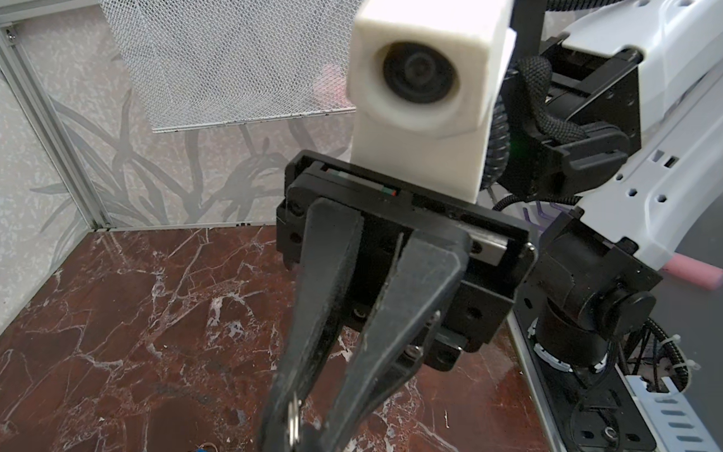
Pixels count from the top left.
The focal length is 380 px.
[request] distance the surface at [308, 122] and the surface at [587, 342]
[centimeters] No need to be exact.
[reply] 47 centimetres.
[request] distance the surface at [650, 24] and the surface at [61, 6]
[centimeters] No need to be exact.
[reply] 67 centimetres.
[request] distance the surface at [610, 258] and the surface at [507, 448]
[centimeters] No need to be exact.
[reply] 18 centimetres.
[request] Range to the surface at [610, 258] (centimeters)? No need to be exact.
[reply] 34 centimetres.
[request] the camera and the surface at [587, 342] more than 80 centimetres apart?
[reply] No.
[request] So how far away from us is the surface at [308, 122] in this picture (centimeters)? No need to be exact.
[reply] 64 centimetres.
